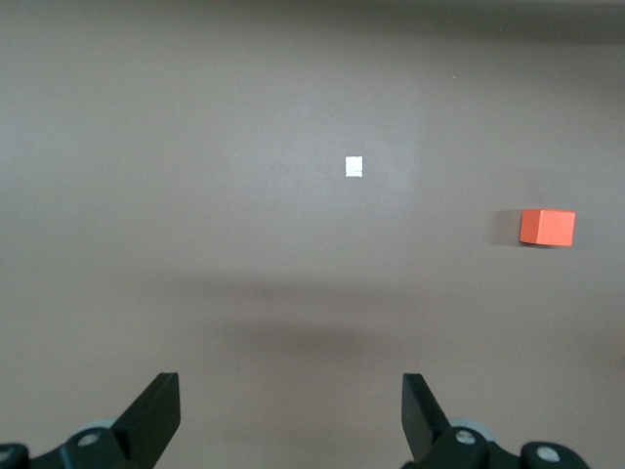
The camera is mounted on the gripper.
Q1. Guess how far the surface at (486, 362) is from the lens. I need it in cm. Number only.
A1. 58.8

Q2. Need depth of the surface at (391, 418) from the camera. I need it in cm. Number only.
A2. 59.4

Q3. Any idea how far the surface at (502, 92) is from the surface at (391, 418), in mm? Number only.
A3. 527

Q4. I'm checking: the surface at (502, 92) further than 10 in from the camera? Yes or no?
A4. Yes.

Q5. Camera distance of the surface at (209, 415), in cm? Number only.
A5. 59.3

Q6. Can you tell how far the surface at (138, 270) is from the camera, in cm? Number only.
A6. 57.6

